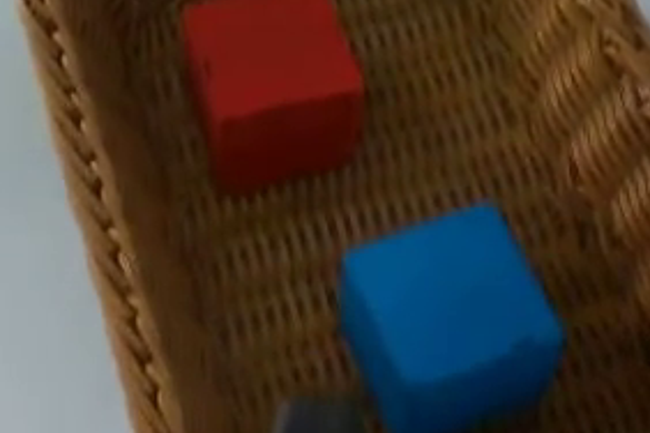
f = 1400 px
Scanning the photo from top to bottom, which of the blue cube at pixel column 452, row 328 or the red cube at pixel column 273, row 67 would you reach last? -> the blue cube
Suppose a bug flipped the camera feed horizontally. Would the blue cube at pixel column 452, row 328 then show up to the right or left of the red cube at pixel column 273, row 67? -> left
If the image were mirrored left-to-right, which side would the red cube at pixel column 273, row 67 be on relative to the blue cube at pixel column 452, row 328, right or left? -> right
